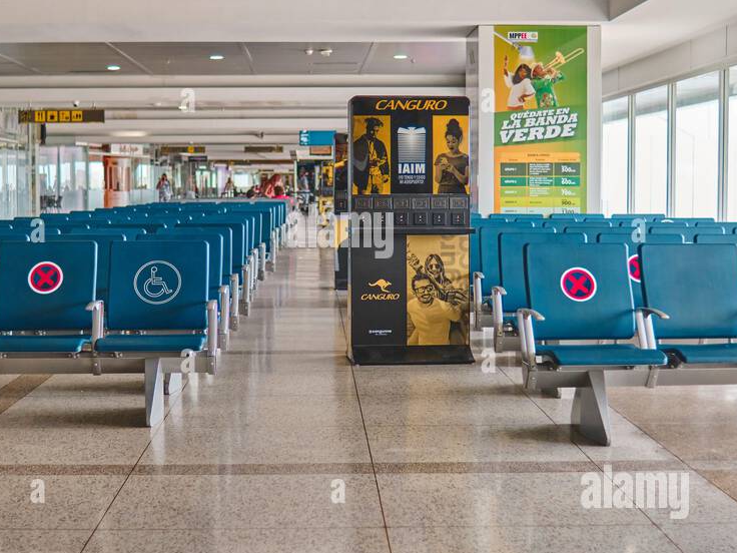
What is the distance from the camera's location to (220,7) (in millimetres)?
12051

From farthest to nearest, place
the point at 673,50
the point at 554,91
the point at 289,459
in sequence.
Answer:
the point at 673,50, the point at 554,91, the point at 289,459

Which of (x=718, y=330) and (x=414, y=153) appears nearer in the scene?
(x=718, y=330)

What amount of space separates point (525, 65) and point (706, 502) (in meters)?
9.10

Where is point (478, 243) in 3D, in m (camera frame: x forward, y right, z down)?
(8.43, 0.86, -0.26)

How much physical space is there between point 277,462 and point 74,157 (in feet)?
115

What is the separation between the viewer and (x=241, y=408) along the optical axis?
6118 mm

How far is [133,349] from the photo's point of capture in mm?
5507

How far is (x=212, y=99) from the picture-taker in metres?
22.6

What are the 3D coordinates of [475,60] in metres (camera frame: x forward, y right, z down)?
(13.11, 1.30, -2.64)

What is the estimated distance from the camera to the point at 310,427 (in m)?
5.63

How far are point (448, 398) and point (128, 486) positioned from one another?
8.15 feet

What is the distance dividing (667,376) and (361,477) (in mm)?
1696

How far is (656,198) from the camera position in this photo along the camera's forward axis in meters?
18.0

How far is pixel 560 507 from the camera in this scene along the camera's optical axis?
4.19 meters

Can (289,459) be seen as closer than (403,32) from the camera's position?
Yes

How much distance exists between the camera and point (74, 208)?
38.3m

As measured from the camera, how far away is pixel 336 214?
15.3 metres

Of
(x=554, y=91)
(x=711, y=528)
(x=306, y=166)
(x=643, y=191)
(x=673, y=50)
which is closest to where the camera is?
(x=711, y=528)

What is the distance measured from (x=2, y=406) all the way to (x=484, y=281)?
11.8 ft

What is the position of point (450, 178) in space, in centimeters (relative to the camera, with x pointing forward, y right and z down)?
(788, 60, -72)

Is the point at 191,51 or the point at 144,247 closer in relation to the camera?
the point at 144,247

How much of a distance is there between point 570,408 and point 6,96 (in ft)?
62.0
